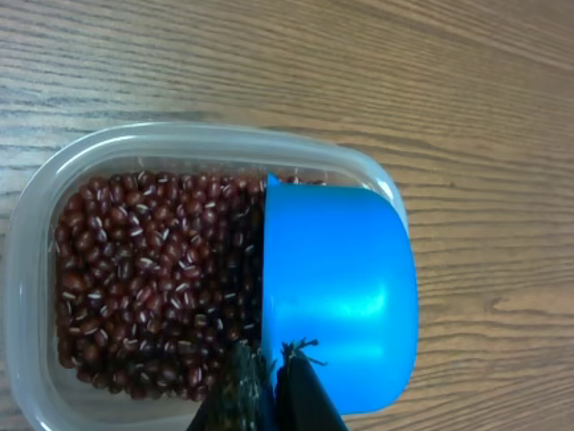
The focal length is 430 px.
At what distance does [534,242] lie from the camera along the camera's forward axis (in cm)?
37.0

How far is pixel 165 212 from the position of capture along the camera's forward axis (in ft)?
0.592

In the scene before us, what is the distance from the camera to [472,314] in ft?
1.087

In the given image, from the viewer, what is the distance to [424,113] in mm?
306

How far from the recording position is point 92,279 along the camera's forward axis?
0.168 metres

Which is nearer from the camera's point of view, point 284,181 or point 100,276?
point 100,276

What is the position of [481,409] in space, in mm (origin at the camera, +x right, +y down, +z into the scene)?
(152, 151, 338)

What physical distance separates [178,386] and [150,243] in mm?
59

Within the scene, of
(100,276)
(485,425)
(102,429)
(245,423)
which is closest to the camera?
(245,423)

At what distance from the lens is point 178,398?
171 mm

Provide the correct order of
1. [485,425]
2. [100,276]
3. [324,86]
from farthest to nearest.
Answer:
[485,425], [324,86], [100,276]

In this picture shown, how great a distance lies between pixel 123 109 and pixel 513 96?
308 mm

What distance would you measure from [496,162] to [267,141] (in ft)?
0.832

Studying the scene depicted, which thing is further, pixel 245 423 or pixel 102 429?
pixel 102 429

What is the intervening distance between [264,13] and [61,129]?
0.128 m

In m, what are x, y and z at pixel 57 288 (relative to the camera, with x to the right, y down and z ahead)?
(-0.088, 0.028, 0.163)

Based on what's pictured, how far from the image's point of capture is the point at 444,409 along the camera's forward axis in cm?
31.7

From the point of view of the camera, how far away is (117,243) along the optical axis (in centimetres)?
17.3

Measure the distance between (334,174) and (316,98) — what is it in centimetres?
8.6

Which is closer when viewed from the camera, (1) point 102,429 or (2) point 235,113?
(1) point 102,429

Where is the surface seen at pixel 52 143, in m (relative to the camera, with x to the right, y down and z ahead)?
(-0.107, -0.033, 0.192)

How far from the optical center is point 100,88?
7.96 inches

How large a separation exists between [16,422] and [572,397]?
442 millimetres
